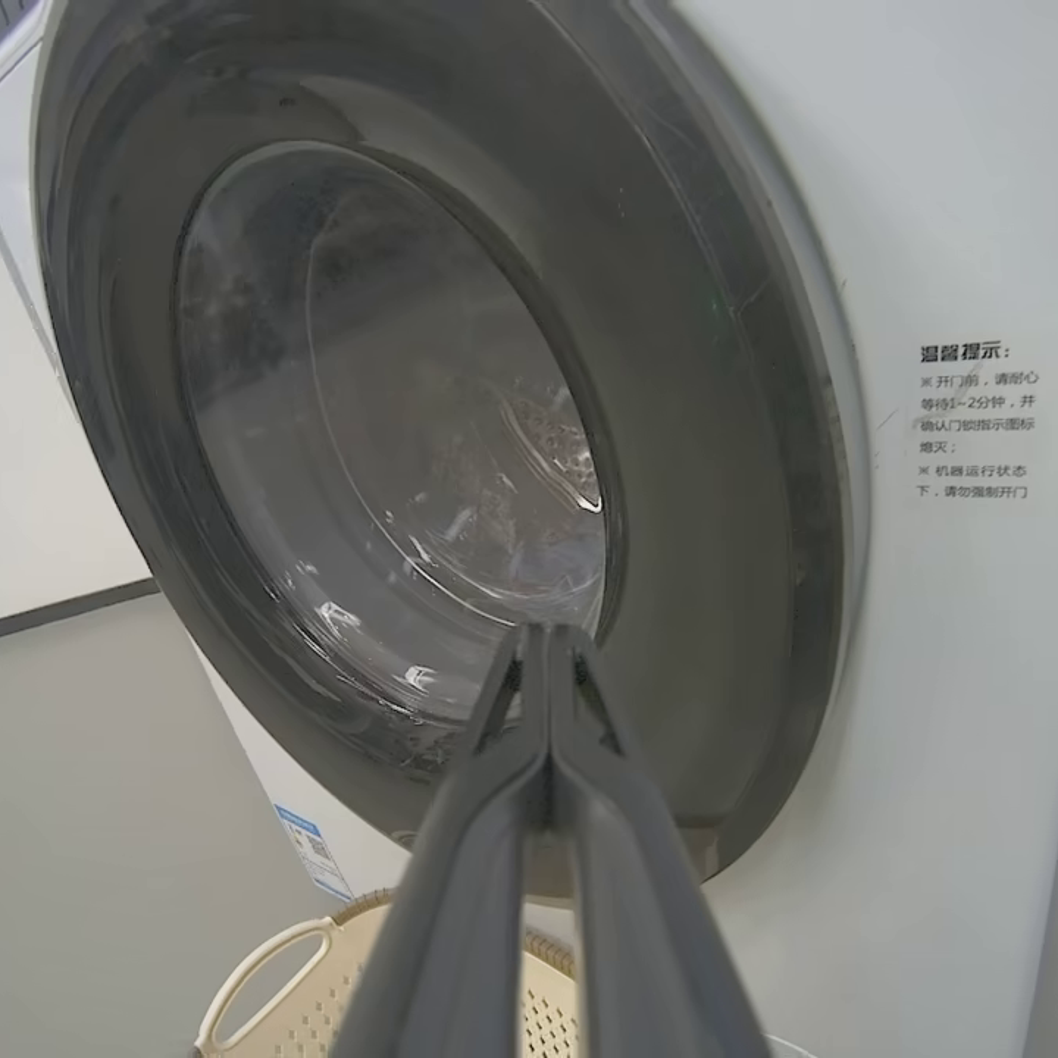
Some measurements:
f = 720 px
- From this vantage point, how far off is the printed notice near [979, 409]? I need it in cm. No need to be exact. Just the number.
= 19
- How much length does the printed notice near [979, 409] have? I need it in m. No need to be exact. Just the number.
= 0.05
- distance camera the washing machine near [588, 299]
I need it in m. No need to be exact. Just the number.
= 0.20
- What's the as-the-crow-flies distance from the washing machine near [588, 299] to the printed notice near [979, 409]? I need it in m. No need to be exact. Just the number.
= 0.11
